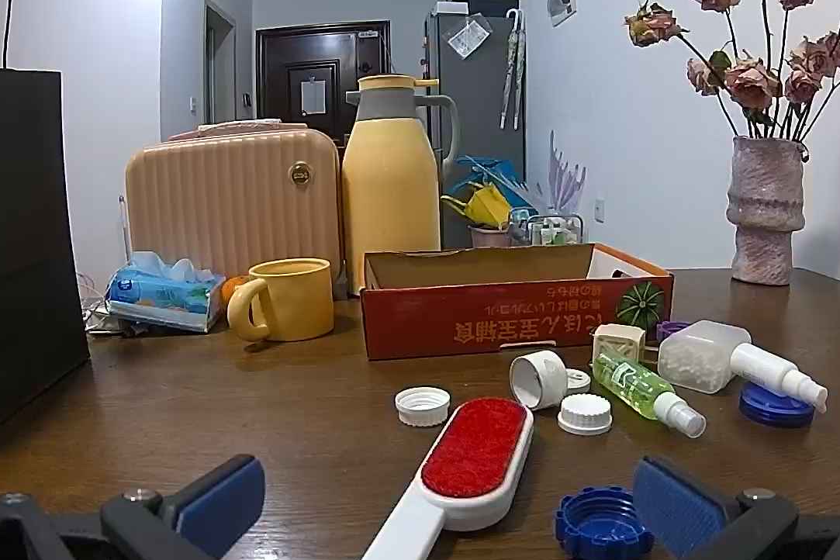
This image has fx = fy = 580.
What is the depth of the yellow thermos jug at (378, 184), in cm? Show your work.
Real size ≈ 13.8 cm
Endpoints: (342, 182), (440, 188)
Apparent size = √((440 - 342)² + (188 - 182)²) = 98 px
Distance from the camera = focal length · real size / apparent size = 580 · 13.8 / 98 = 81.7 cm
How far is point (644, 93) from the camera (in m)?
1.715
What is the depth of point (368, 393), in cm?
49.3
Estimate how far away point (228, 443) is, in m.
0.401
